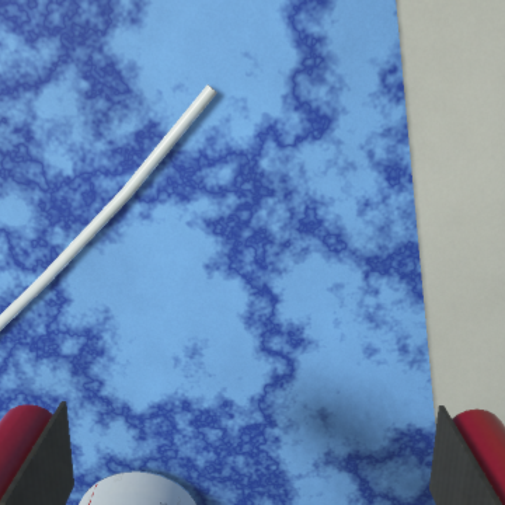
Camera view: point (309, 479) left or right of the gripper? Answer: right
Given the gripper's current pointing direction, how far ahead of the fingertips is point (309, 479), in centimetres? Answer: 8.6cm
